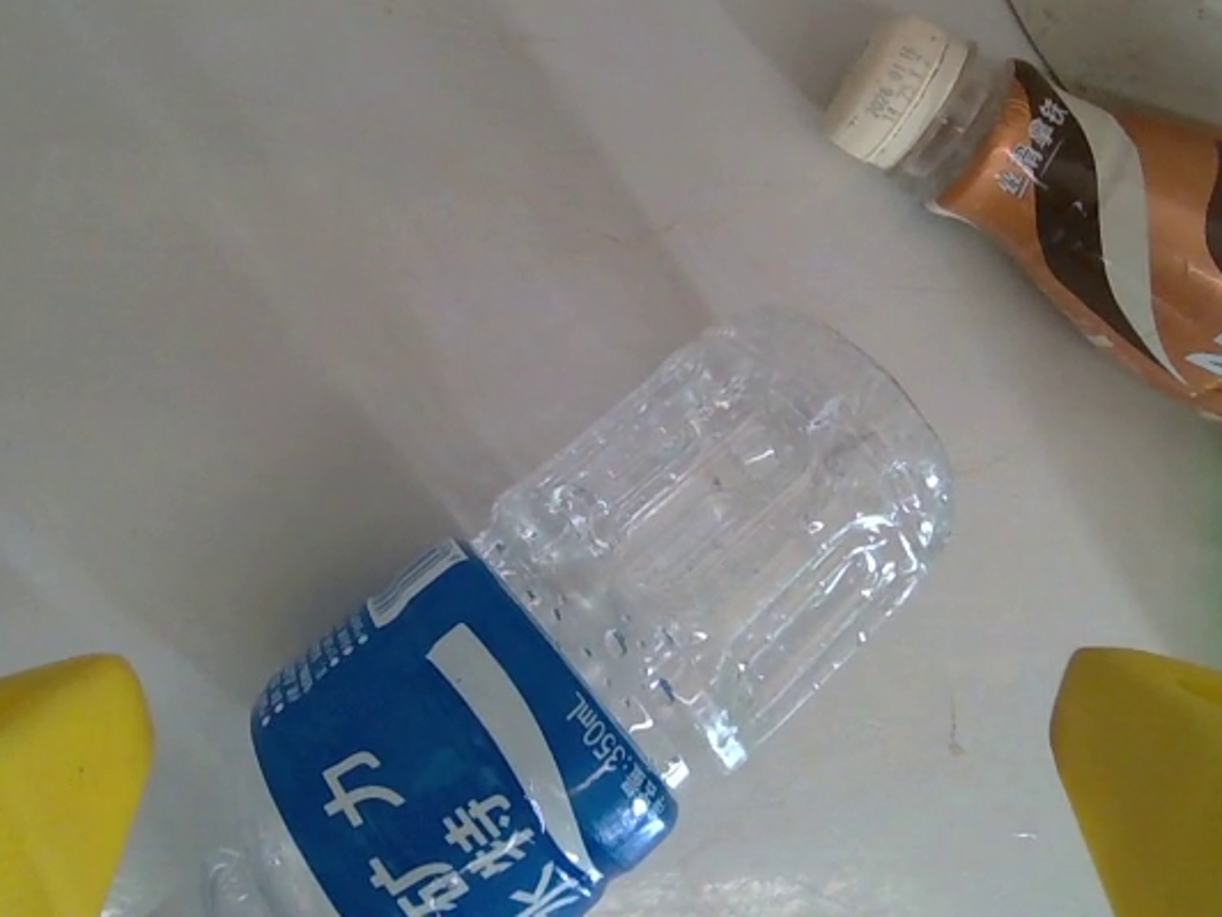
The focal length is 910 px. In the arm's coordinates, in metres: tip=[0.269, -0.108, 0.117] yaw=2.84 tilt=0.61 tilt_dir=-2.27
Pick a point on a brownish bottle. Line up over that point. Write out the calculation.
Brownish bottle: at (1133, 263)
Going straight down, the gripper lands at: (516, 622)
Error right in the image ≈ 0.133 m
Error up in the image ≈ 0.064 m
Image right, in the arm's axes = (cos(yaw), sin(yaw)) = (cos(2.84), sin(2.84)) = (-0.955, 0.297)
Image up, in the arm's axes = (-sin(yaw), cos(yaw)) = (-0.297, -0.955)
Move = error right × image right + error up × image up = 0.133 × (-0.955, 0.297) + 0.064 × (-0.297, -0.955) = (-0.146, -0.022) m
New position = tip + move = (0.269, -0.108) + (-0.146, -0.022) = (0.123, -0.130) m
Distance to move = √((-0.146)² + (-0.022)²) = 0.148 m
Lined up before the move (within 0.02 m)? 0.148 ≥ 0.02, so no
